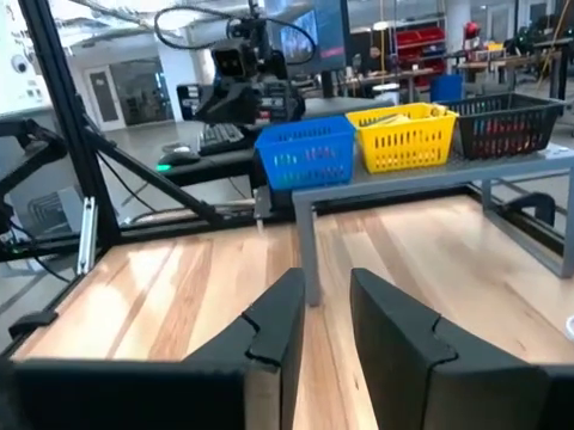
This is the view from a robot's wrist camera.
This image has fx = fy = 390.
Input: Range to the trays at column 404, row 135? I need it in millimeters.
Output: 438
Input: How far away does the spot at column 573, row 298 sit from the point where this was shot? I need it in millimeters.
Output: 434
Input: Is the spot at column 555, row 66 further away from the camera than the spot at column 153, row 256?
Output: yes
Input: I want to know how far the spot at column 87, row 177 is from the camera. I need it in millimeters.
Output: 745
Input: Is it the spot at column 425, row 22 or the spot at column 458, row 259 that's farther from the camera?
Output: spot at column 425, row 22
